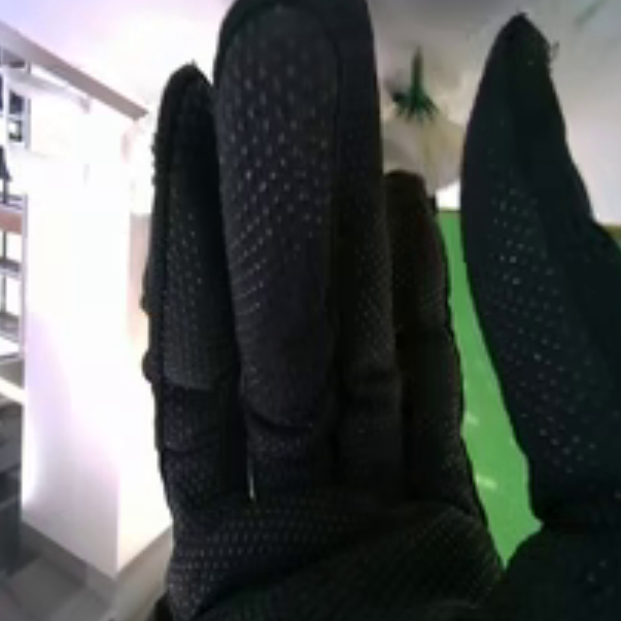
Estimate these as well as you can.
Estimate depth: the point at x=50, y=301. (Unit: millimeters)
2890

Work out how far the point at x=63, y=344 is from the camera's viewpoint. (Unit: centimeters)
286.8

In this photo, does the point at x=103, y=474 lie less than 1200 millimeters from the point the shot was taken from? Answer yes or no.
no

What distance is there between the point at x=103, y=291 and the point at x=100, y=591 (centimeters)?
136.8

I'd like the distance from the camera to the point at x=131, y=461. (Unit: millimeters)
2850

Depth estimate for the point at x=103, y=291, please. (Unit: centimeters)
275.3

